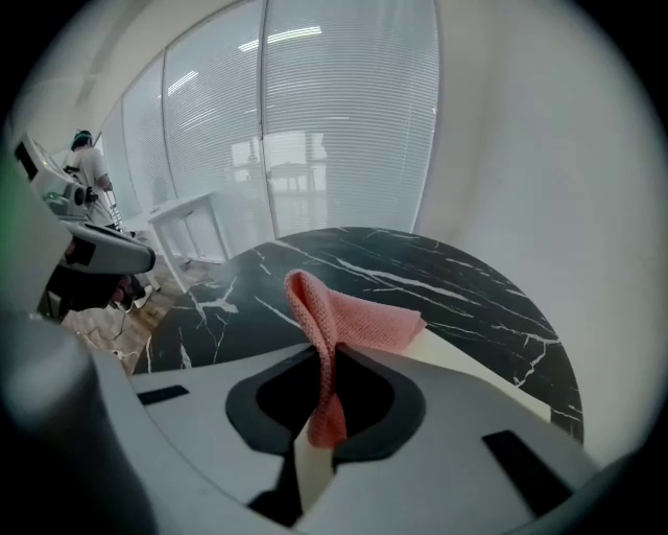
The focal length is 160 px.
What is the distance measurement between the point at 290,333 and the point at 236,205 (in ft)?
4.308

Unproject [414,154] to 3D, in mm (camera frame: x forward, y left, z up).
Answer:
(781, -494, 682)

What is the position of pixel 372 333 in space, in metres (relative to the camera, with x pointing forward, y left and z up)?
(0.116, -0.030, -0.053)

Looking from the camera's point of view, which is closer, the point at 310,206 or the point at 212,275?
the point at 212,275

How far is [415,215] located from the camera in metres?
1.002

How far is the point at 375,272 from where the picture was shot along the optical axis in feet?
1.026

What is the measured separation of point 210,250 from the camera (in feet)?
4.654

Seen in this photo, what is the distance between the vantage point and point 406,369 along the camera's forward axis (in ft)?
0.217

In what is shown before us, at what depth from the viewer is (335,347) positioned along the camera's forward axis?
0.096 metres

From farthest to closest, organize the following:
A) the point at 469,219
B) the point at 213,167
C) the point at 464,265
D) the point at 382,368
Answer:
the point at 213,167, the point at 469,219, the point at 464,265, the point at 382,368

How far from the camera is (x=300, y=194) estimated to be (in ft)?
3.410

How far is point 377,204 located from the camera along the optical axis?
3.298ft

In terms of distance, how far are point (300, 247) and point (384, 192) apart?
82.6 centimetres

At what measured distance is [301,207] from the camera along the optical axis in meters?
1.091

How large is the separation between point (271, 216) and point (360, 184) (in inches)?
27.58

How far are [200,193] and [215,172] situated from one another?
280mm

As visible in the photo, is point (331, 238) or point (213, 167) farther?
point (213, 167)

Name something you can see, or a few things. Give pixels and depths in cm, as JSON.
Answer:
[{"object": "cloth", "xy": [360, 319], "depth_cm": 11.5}, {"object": "board", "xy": [459, 361], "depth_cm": 11.0}, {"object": "table", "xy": [449, 282], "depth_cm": 28.8}]
